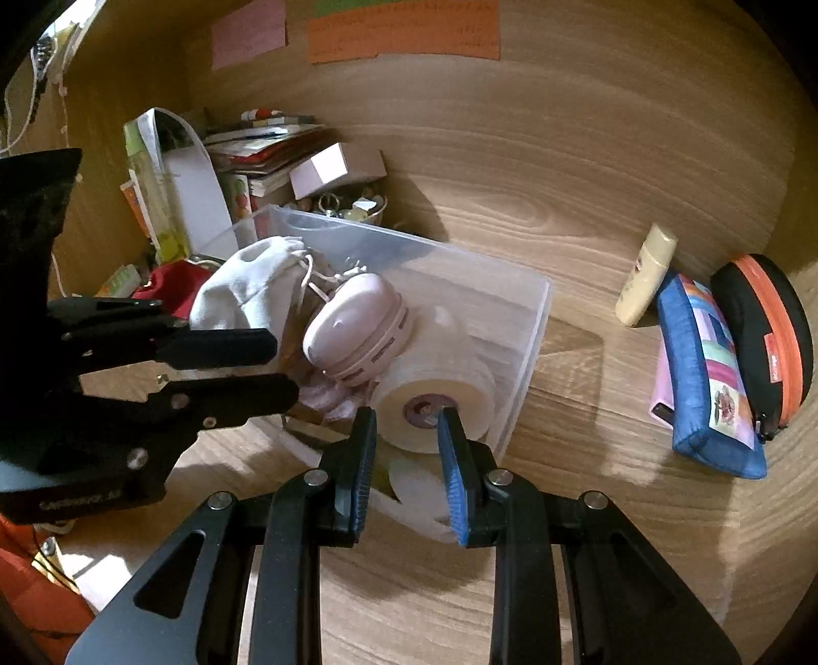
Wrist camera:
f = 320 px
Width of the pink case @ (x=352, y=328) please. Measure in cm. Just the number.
5.6
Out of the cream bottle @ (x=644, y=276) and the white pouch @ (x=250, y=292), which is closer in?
white pouch
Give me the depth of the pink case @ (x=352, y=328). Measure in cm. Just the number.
14.9
